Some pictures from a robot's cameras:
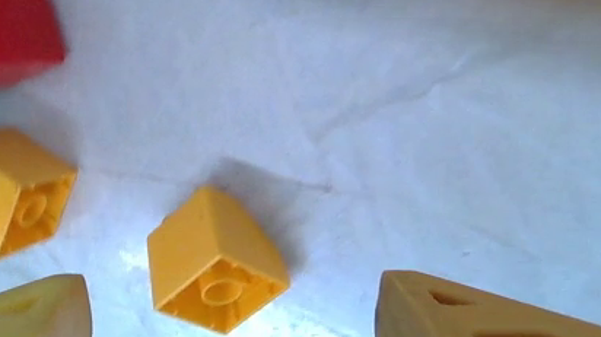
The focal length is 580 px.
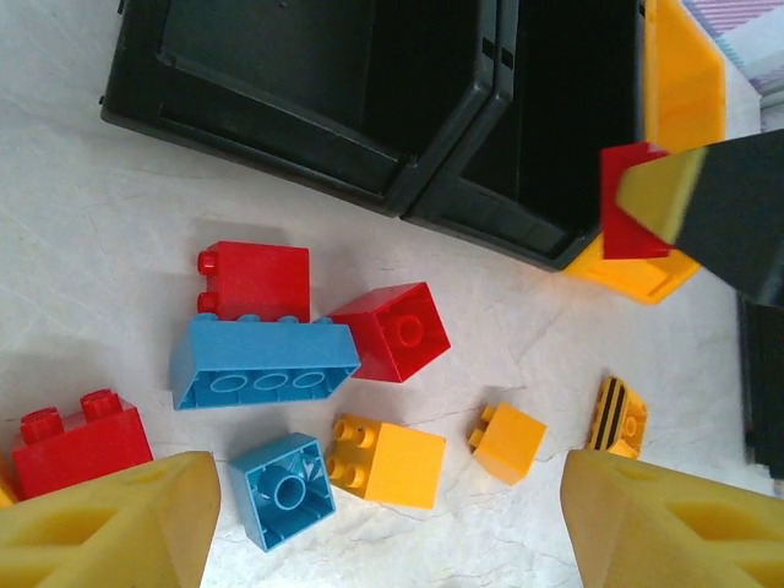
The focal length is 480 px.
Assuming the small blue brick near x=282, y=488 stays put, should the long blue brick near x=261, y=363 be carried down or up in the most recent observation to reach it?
down
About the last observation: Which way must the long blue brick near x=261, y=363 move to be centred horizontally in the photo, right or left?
right
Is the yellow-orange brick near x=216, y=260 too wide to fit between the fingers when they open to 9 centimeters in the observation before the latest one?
no
